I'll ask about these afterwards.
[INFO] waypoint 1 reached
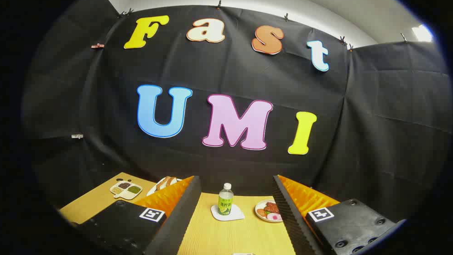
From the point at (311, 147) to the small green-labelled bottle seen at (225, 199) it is 722 millimeters.
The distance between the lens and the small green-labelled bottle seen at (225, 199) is 545 millimeters.
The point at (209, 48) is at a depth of 798 millimeters.
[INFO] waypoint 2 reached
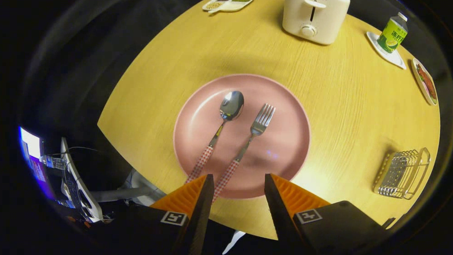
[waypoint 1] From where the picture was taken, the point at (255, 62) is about 815 millimeters away.
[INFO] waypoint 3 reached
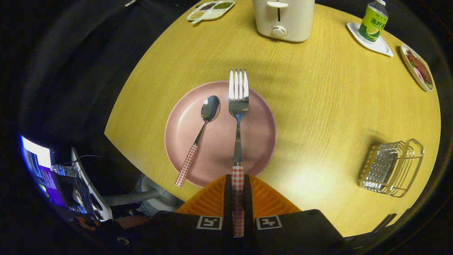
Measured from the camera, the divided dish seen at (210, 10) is 388 millimeters away.
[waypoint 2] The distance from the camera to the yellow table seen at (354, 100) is 203 millimeters.
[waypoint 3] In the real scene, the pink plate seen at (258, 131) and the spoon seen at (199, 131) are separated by 111 millimeters, point to point.
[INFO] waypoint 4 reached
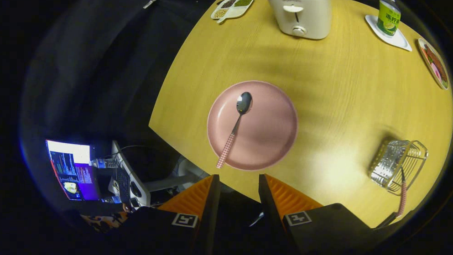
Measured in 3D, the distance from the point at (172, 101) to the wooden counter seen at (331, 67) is 503 millimeters.
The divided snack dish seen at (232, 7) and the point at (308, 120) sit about 547 millimeters from each other.
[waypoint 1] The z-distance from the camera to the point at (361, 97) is 780 millimeters.
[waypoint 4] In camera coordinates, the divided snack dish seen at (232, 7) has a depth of 392 millimeters.
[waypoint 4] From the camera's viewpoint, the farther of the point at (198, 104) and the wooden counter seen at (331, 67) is the point at (198, 104).
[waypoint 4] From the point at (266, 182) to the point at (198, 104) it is 364 millimeters.
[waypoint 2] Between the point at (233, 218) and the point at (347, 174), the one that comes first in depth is the point at (347, 174).
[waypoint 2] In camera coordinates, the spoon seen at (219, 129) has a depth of 243 millimeters.
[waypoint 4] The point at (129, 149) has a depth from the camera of 912 millimeters.
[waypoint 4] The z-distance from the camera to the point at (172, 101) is 508 millimeters.
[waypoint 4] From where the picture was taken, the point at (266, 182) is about 123 millimeters away.
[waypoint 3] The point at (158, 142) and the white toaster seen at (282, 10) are 424 millimeters apart.
